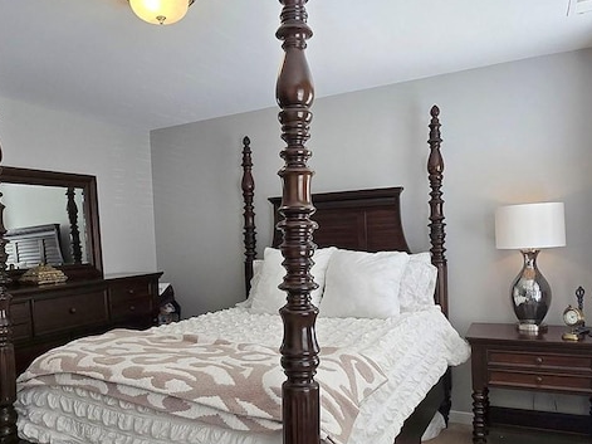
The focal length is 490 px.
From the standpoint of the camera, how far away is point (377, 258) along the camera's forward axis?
3192mm

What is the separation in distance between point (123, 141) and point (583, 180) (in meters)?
3.62

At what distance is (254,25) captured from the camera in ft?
8.30

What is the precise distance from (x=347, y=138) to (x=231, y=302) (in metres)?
1.73

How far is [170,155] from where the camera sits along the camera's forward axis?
461 cm

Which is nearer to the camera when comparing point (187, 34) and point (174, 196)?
point (187, 34)

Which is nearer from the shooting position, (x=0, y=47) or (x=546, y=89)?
(x=0, y=47)

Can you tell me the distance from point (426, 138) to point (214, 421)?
8.51 ft

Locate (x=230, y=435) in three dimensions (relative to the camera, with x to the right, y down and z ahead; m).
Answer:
(-0.22, 0.71, 1.57)

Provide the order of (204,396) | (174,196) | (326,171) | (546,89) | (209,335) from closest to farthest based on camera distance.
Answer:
(204,396)
(209,335)
(546,89)
(326,171)
(174,196)

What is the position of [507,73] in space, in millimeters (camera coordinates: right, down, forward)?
(1371, -958, 3289)

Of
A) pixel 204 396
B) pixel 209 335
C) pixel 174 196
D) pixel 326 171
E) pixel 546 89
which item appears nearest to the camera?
pixel 204 396

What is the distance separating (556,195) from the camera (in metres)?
3.13

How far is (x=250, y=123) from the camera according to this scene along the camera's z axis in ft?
13.8

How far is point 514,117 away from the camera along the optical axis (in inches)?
128

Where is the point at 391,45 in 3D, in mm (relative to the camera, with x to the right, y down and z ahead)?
(547, -1006, 2906)

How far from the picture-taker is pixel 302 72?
4.41 feet

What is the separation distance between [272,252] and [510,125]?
1.83 meters

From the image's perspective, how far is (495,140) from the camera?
3311 mm

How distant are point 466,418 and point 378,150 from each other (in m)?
1.98

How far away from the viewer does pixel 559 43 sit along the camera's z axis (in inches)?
118

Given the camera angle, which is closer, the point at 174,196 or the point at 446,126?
the point at 446,126

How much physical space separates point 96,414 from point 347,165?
254 centimetres
